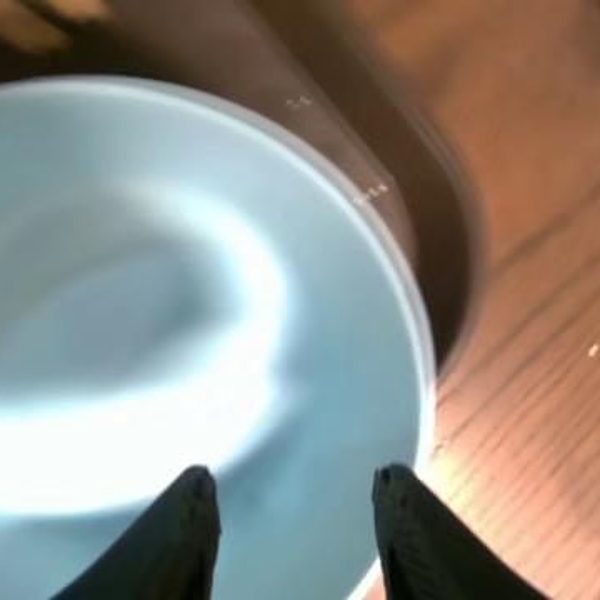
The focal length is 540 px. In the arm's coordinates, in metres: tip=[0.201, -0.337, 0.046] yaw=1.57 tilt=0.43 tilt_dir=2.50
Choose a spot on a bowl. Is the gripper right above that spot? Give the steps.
Bowl: at (89, 299)
Spot straight below the gripper: (243, 417)
Gap right in the image ≈ -0.035 m
Gap up in the image ≈ 0.030 m
Image right, in the arm's axes = (cos(yaw), sin(yaw)) = (cos(1.57), sin(1.57)) = (0.001, 1.000)
Image up, in the arm's axes = (-sin(yaw), cos(yaw)) = (-1.000, 0.001)
Move = gap right × image right + gap up × image up = -0.035 × (0.001, 1.000) + 0.030 × (-1.000, 0.001) = (-0.030, -0.035) m
Target = tip + move = (0.201, -0.337) + (-0.030, -0.035) = (0.171, -0.372) m
Distance to move = √((-0.030)² + (-0.035)²) = 0.046 m
Lined up (within 0.02 m)? 0.046 ≥ 0.02, so no
